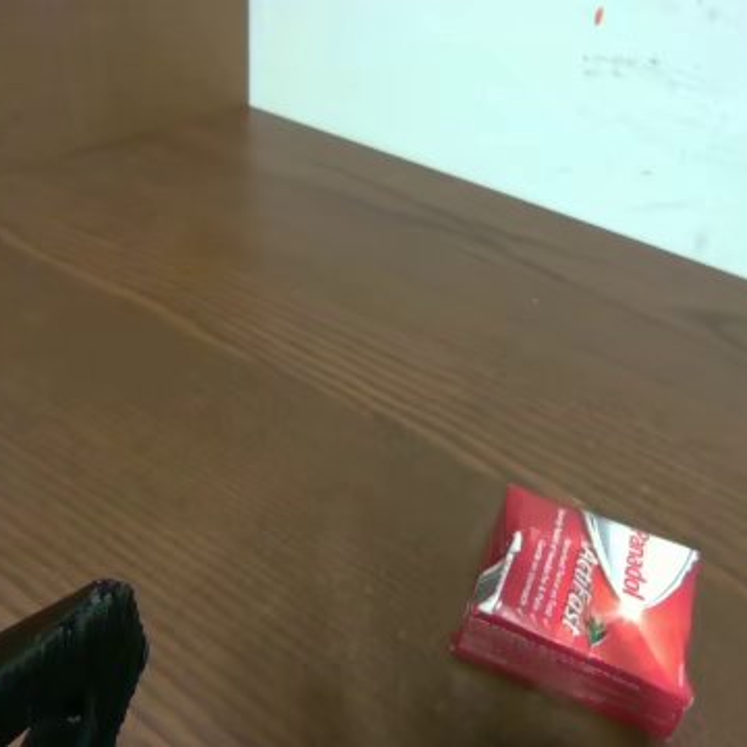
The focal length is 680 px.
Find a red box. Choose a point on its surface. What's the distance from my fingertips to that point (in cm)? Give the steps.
Where the fingertips would meet: at (439, 613), depth ≈ 9.5 cm
Red box: at (579, 609), depth ≈ 24.9 cm
Ahead = object depth − fingertip depth = 24.9 − 9.5 = 15.4 cm
Right of the fingertips ≈ 5.0 cm
Down from the fingertips ≈ 5.3 cm
Straight-line distance = √(ahead² + right² + down²) = √(15.4² + 5.0² + 5.3²) = 17.0 cm
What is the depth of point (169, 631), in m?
0.252
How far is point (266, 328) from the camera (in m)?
0.413
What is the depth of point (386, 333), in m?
0.430
